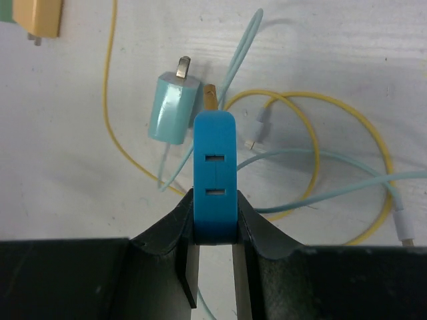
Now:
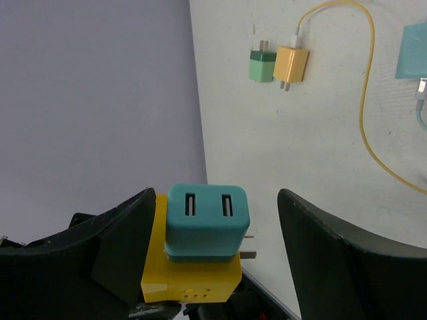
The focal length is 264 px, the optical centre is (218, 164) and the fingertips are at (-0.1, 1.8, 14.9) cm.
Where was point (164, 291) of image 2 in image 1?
out of view
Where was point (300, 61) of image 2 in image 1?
[48, 12]
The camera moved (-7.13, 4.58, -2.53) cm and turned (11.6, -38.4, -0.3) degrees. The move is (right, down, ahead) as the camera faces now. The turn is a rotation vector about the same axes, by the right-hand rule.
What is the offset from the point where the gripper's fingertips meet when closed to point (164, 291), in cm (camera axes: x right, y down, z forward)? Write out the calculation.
Same point in image 1: out of view, so can't triangulate
Depth ≈ 15.7 cm
Right of the camera ≈ -3.3 cm
Down from the camera ≈ 7.7 cm
Offset = (right, down, depth) - fingertips = (-3.3, 7.7, 15.7) - (-0.1, 1.8, 14.9) = (-3.2, 5.9, 0.8) cm
Between the fingers? no
